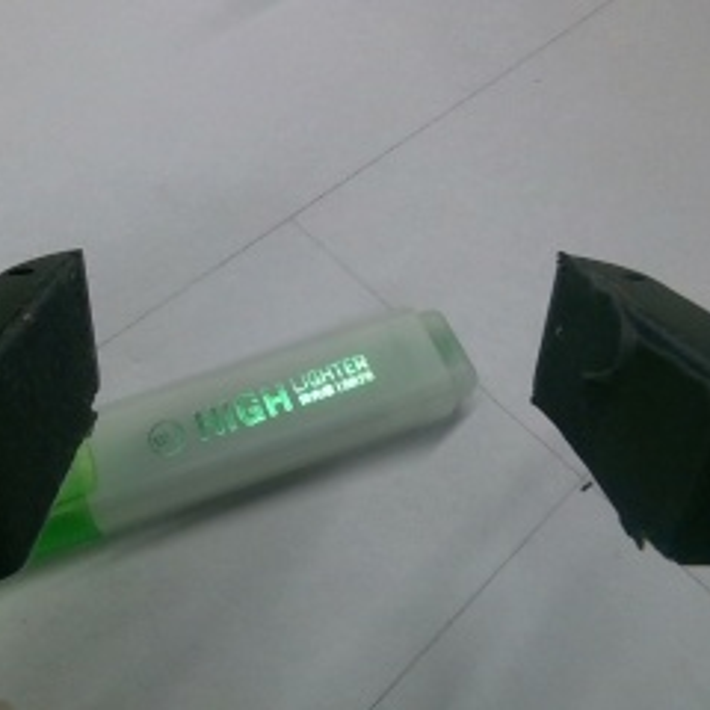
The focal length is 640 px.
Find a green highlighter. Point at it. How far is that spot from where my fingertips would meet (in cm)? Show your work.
Where the fingertips would meet: at (303, 327), depth ≈ 10.8 cm
Green highlighter: at (202, 436), depth ≈ 12.4 cm
Ahead = object depth - fingertip depth = 12.4 - 10.8 = 1.6 cm
Right of the fingertips ≈ -1.9 cm
Down from the fingertips ≈ 2.0 cm
Straight-line distance = √(ahead² + right² + down²) = √(1.6² + (-1.9)² + 2.0²) = 3.2 cm
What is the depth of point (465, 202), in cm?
17.0
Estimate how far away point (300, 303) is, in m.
0.15
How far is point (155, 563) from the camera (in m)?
0.12
